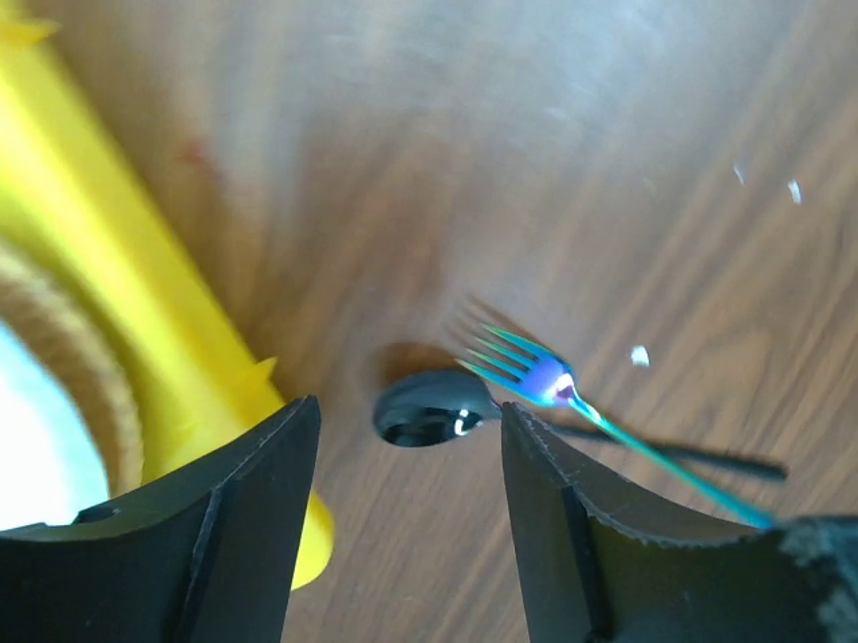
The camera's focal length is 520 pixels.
Operator: Along the approach axis, how far is the iridescent fork ahead of the jaws? Measure in centimetres.
Robot: 5.4
Operator: Robot, is the dark shiny spoon under 3.6 centimeters from your finger tips?
Robot: No.
Operator: Looking at the image, is the iridescent fork situated on the gripper's left or right?
Robot: right
